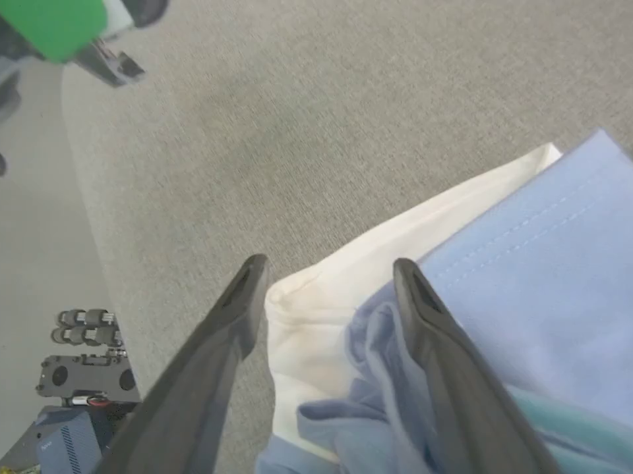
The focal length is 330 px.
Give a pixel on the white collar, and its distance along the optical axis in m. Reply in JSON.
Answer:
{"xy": [317, 316], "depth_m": 0.155}

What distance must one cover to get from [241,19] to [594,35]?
0.242m

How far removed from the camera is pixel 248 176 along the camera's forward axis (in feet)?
0.661

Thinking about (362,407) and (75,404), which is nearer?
(362,407)

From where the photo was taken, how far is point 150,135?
0.777 ft

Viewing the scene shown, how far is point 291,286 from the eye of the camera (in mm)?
165

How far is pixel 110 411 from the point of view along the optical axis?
38.3 centimetres

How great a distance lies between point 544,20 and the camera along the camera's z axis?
0.197m

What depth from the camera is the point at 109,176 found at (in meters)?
0.238

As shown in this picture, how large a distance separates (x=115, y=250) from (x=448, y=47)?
252 mm

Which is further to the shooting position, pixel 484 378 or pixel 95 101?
pixel 95 101

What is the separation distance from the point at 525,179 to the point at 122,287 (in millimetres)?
237

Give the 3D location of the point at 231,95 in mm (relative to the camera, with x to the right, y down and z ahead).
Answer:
(-59, -100, 228)

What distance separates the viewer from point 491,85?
0.605 ft

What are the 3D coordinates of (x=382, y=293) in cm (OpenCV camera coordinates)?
(3.1, 2.6, 15.2)

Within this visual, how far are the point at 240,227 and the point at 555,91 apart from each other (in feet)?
0.631

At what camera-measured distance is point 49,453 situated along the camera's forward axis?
34.3cm

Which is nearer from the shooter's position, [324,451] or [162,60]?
[324,451]
